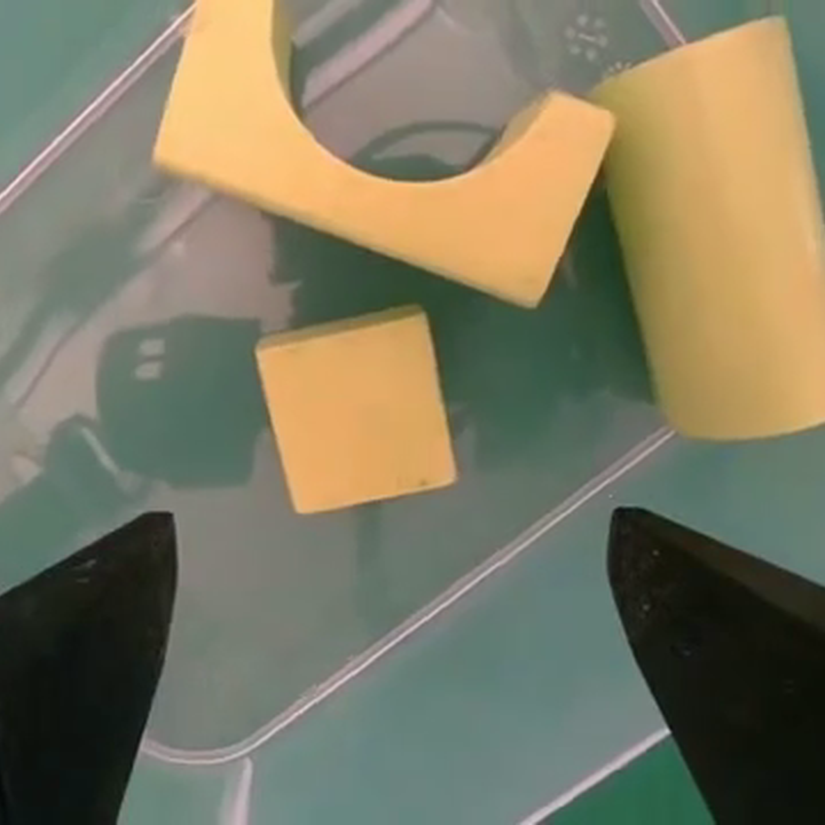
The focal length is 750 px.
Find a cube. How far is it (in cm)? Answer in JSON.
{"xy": [356, 413], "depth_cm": 12.9}
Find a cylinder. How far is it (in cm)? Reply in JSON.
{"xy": [729, 230], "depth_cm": 10.7}
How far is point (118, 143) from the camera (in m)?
0.136
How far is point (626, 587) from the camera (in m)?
0.099
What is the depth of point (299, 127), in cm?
10.1
